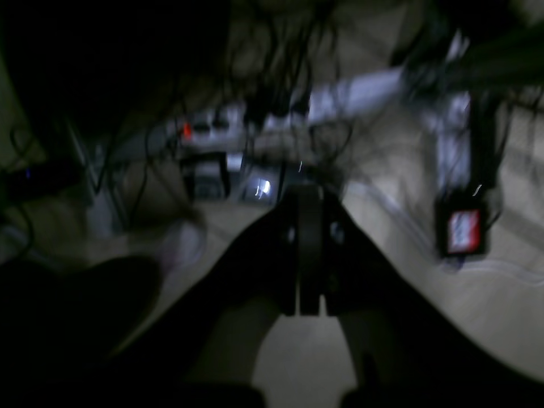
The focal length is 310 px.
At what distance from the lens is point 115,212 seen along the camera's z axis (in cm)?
76.0

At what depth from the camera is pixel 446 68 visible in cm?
46.5

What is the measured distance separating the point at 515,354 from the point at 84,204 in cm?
113.4

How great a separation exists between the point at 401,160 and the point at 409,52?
0.676 feet

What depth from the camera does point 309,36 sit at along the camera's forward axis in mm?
589

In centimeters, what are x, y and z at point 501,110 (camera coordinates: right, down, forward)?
(41.9, -17.1, 52.1)

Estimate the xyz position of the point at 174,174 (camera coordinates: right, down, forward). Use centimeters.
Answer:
(-22.0, -6.8, 73.2)

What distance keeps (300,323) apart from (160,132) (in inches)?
21.70

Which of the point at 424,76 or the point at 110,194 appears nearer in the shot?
the point at 424,76

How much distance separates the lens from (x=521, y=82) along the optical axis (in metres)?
0.290

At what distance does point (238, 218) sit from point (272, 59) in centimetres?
35.0

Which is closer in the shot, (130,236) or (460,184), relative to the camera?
(460,184)

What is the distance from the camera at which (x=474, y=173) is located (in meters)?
0.540

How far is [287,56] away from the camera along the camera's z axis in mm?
609

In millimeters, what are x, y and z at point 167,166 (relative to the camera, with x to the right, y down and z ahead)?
(-234, -85, 729)

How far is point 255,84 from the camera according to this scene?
63.6 cm

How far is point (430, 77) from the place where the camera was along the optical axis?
1.641ft

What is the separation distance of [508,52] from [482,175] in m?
0.295

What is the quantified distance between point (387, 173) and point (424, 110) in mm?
149

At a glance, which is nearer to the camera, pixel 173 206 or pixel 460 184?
pixel 460 184

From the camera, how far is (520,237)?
2.099 feet
